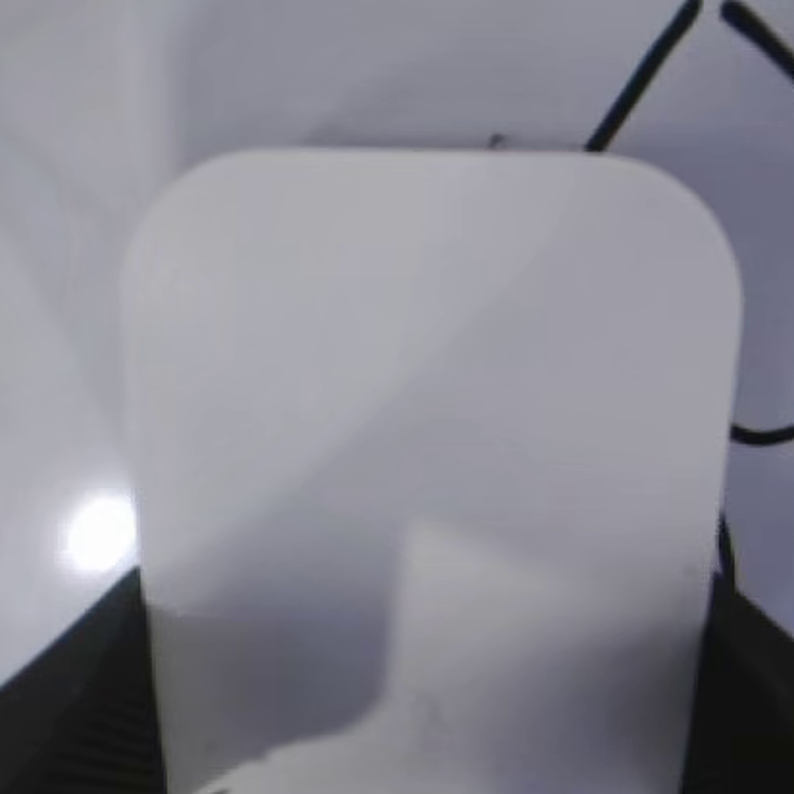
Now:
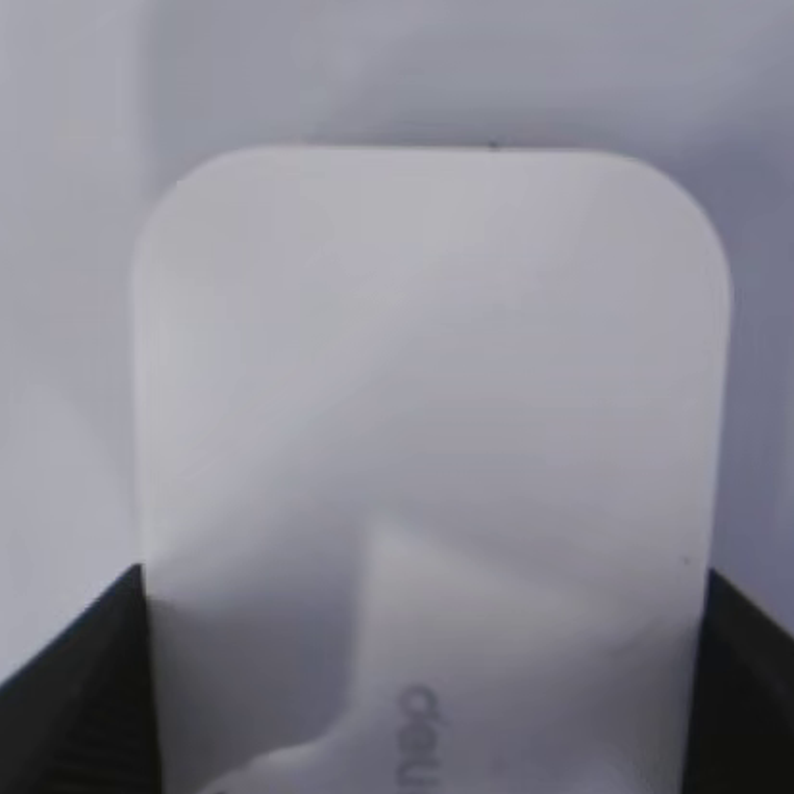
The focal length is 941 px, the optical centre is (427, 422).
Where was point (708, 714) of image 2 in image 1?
on the gripper
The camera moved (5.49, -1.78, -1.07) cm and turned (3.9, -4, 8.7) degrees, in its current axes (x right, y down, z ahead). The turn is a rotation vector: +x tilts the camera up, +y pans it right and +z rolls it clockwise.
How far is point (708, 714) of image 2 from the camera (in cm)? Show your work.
In image 1: it moves with the camera, so can't triangulate
Depth by eye ≈ 10.0 cm
